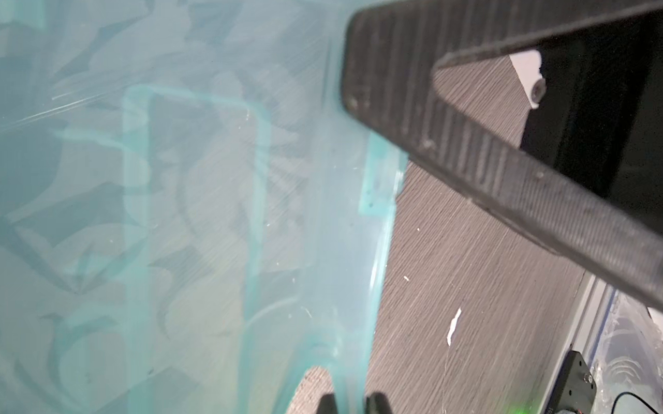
The spot at 73,276 lies at roughly 6.6 inches from the camera.
From where the picture was taken, the spot at 79,389 is about 6.4 inches away.
In this image, the depth of the spot at 51,156 is roughly 6.6 inches.
The distance from the camera to the spot at 63,395 comes out to 6.3 inches.
The distance from the camera to the spot at 407,353 is 11.3 inches.
Of the spot at 17,377 and the spot at 509,319, the camera is farther from the spot at 509,319.
The spot at 51,156 and the spot at 17,377 sit about 3.7 inches from each other.
Measured point to point, the spot at 79,389 and the spot at 73,276 are 2.0 inches apart.
